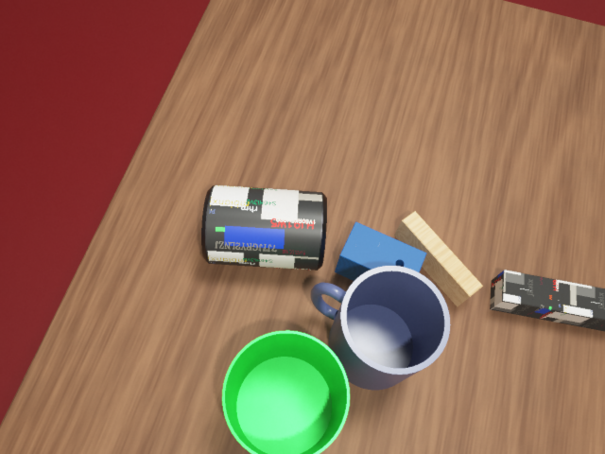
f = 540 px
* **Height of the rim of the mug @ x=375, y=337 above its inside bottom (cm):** 10.3 cm
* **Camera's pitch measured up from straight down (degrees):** 23°
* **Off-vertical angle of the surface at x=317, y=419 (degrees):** 90°
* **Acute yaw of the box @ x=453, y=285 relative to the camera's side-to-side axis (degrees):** 53°
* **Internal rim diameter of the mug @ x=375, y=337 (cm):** 7.5 cm
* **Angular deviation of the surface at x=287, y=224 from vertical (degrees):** 74°
